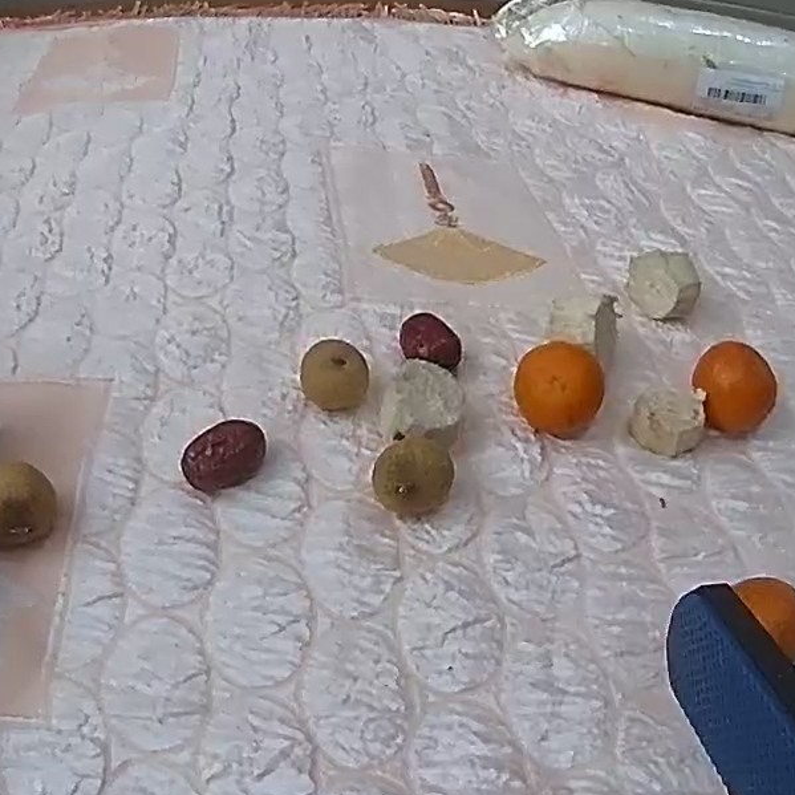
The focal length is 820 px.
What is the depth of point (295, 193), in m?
0.40
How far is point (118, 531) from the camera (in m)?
0.25
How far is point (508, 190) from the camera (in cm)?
40.8
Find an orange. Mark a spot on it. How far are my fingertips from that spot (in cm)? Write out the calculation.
Where the fingertips would meet: at (327, 583), depth ≈ 13.1 cm
Orange: at (556, 381), depth ≈ 27.1 cm
Forward = object depth − fingertip depth = 27.1 − 13.1 = 14.0 cm
Right of the fingertips ≈ 7.7 cm
Down from the fingertips ≈ -3.1 cm
Distance = √(forward² + right² + down²) = √(14.0² + 7.7² + (-3.1)²) = 16.3 cm
